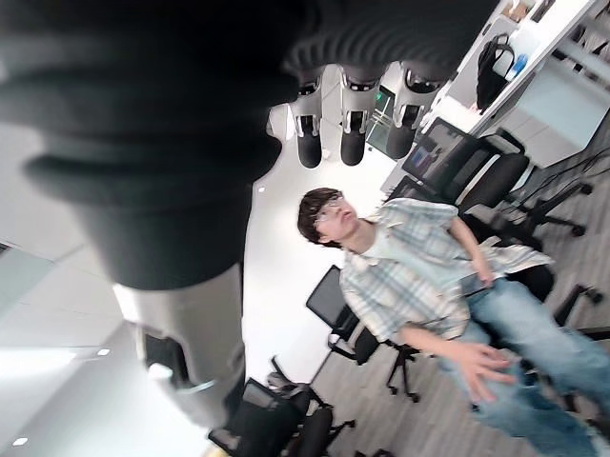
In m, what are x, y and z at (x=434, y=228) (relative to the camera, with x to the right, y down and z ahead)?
(0.489, -0.048, 1.029)

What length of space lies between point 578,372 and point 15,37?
1.053 m

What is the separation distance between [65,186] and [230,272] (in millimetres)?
47

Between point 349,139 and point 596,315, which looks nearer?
point 349,139

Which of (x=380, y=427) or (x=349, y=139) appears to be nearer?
(x=349, y=139)

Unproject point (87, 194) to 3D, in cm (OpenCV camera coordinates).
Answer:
(-4.1, -1.0, 6.2)

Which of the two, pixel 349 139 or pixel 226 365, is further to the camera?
pixel 349 139

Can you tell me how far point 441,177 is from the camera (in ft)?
5.949

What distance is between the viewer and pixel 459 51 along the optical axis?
0.070 meters

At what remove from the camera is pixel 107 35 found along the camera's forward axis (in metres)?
0.044

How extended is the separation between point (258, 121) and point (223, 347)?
0.074 meters

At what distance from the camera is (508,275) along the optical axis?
3.600 ft

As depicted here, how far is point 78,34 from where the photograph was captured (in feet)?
0.143

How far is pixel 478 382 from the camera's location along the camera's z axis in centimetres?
75.4

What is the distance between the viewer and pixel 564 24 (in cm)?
128.6

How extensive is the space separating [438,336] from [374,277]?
0.257 meters

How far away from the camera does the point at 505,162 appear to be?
1.511 meters

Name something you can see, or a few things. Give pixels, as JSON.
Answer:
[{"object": "seated person", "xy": [429, 287]}]
